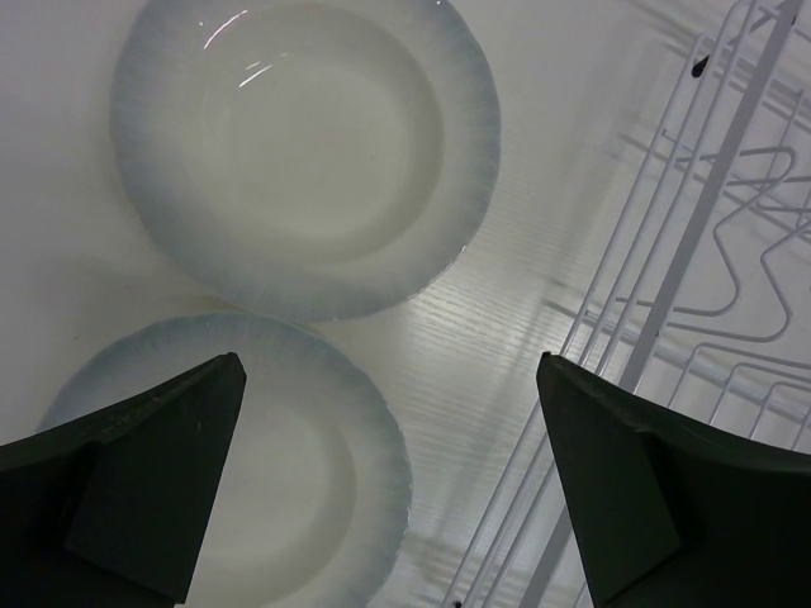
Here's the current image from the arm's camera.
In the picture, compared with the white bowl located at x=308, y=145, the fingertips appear lower.
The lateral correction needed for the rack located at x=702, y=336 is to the right.
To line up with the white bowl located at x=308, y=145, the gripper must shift left.
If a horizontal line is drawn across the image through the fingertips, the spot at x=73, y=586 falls below it.
